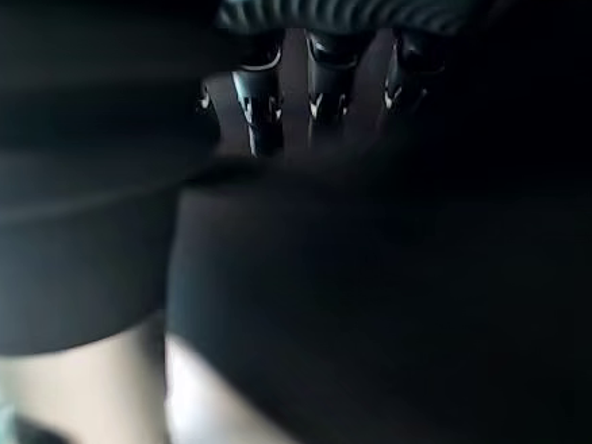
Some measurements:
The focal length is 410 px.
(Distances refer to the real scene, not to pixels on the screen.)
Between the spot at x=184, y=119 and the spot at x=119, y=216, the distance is 18 millimetres.
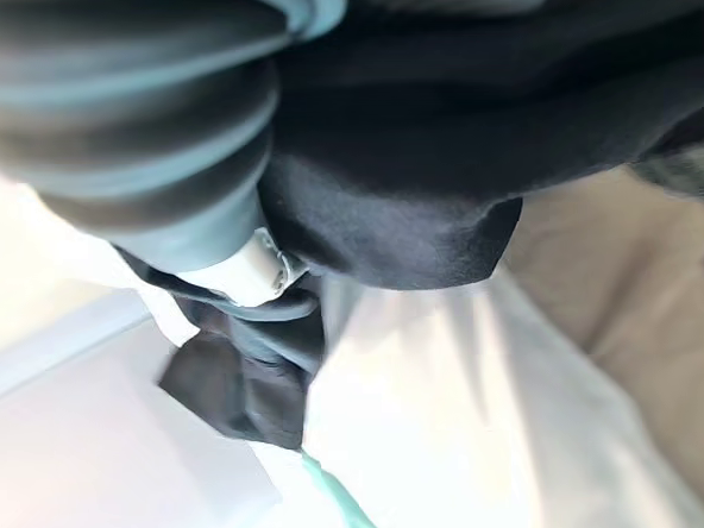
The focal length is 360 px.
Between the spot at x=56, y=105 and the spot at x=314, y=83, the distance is 59 millimetres.
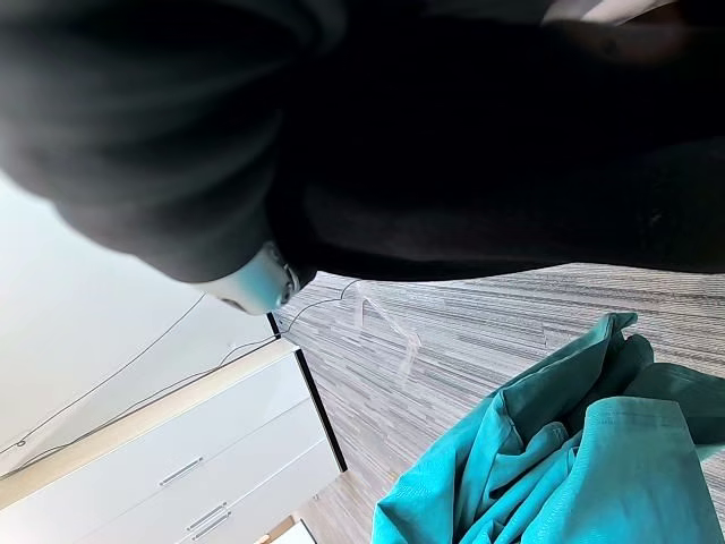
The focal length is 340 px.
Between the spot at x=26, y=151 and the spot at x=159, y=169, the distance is 23 millimetres.
